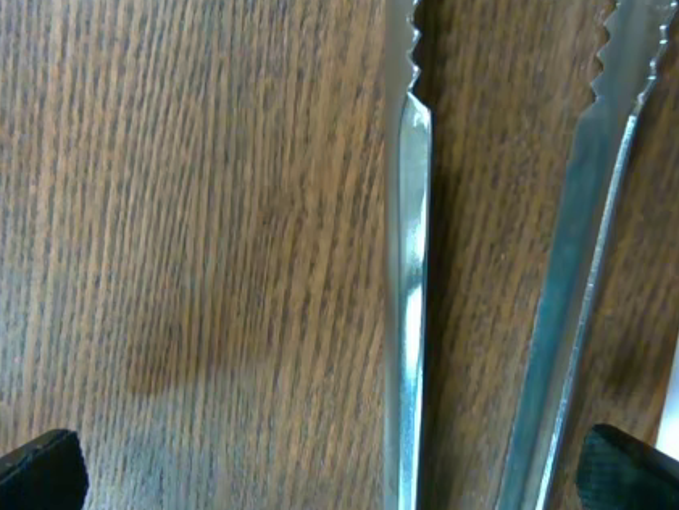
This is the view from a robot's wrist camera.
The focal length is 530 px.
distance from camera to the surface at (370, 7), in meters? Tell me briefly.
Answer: The camera is 0.090 m from the surface at (370, 7).
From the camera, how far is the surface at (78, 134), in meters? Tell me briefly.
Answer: The depth is 0.094 m.
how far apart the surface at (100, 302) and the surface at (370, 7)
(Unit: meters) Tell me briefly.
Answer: roughly 0.074 m
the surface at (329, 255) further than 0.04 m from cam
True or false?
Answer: true
